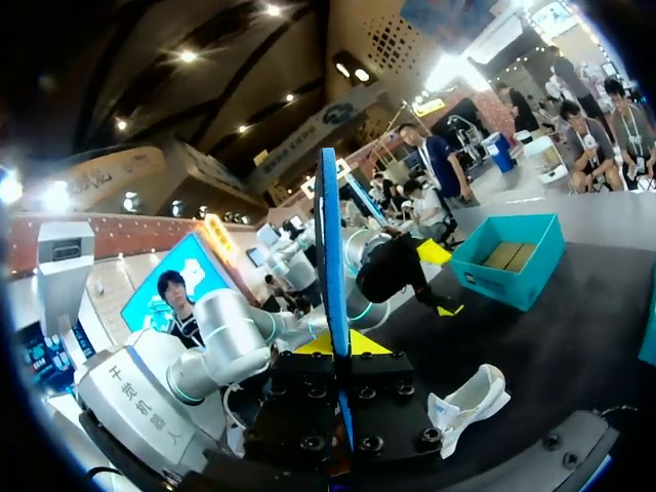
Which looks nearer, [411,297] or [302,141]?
[411,297]

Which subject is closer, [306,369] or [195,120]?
[306,369]

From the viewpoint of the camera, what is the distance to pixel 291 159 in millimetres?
6389

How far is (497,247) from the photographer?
2.546 ft

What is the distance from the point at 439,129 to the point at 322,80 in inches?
154.43

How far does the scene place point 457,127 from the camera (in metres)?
4.954

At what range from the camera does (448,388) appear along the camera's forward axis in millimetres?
433

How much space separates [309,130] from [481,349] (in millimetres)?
7113

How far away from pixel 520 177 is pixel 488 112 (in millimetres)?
3347

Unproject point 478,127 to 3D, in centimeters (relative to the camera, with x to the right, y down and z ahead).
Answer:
(397.0, -366.3, 464.0)

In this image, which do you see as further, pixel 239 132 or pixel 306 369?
pixel 239 132

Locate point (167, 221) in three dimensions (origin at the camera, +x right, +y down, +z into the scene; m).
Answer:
(-3.478, -0.600, 3.203)

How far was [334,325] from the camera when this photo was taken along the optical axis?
87mm

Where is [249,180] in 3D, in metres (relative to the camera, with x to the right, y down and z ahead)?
(-3.247, -2.476, 6.716)

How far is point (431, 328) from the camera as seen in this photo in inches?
27.90

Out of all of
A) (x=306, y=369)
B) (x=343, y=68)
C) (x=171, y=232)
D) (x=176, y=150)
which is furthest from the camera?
(x=343, y=68)

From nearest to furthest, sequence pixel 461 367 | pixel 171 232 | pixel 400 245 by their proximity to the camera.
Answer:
pixel 400 245
pixel 461 367
pixel 171 232

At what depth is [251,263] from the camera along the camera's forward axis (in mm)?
5295

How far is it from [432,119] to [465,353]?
6.672 metres

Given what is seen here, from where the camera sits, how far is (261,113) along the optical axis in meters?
5.003

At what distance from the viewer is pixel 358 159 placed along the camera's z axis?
6.436 metres

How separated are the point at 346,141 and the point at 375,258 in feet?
23.282

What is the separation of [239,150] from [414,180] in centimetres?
568.5
